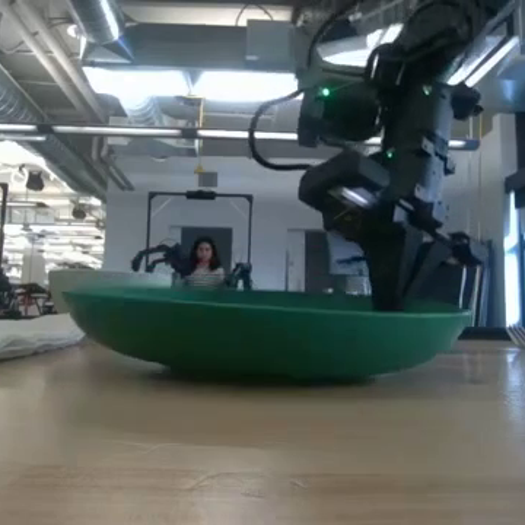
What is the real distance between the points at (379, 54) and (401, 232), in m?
0.16
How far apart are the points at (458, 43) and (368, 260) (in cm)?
19.6
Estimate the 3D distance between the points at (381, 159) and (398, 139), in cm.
2.1
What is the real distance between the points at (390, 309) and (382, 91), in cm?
19.8
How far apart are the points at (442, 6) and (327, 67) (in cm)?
10.3
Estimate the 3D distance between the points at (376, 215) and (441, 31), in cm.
16.3
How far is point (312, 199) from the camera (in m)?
0.38
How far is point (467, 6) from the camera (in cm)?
39.8
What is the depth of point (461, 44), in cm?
39.5
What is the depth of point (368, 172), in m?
0.34
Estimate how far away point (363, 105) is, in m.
0.41
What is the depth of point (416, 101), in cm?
40.0
